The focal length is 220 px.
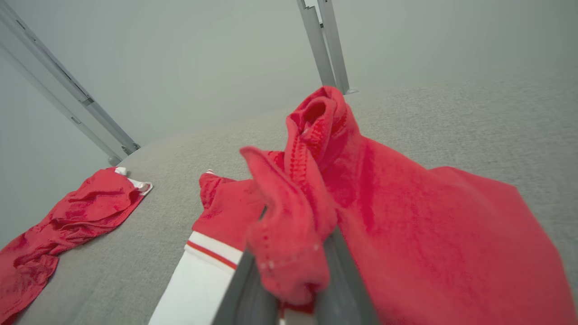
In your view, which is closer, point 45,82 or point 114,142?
point 45,82

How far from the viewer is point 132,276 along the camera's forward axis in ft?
0.771

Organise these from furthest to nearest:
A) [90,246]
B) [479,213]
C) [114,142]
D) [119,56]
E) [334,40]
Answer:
[114,142] → [119,56] → [334,40] → [90,246] → [479,213]

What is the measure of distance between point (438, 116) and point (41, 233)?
59.4 cm

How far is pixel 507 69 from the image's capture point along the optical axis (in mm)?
267

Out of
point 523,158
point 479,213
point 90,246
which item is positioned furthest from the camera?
point 90,246

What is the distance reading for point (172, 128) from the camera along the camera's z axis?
3.246 feet

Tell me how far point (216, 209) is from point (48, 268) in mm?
323

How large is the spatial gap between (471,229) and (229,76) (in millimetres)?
756

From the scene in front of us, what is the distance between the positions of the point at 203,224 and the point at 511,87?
350 mm

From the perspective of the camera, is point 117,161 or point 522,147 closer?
point 522,147

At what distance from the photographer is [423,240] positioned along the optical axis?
125mm

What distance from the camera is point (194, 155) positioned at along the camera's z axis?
1.280 feet

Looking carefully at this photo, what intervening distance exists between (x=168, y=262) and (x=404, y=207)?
0.750 feet

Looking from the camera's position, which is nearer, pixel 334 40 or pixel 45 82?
pixel 334 40

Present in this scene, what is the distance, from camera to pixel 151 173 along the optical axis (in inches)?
15.86

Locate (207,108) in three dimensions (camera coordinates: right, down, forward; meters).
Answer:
(-0.312, -0.205, 0.857)

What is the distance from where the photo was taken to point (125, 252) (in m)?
0.267

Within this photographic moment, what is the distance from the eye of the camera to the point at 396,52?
55.6 cm

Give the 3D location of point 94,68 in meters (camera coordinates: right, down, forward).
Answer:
(-0.773, -0.373, 0.854)

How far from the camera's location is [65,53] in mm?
833

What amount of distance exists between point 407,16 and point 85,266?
2.464ft

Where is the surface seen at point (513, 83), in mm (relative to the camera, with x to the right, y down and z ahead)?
(255, -89, 241)
